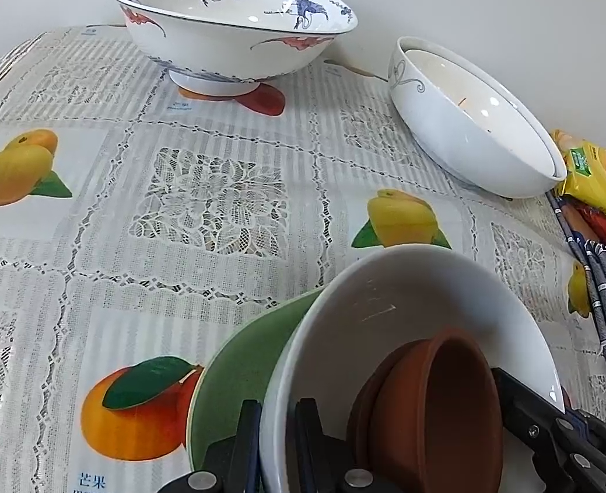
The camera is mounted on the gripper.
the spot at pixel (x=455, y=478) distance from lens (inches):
4.0
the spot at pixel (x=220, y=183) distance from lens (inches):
8.0
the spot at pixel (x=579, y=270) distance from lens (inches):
12.0
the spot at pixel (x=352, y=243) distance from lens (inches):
8.0
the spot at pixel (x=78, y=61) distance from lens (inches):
9.3
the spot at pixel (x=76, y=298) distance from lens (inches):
5.5
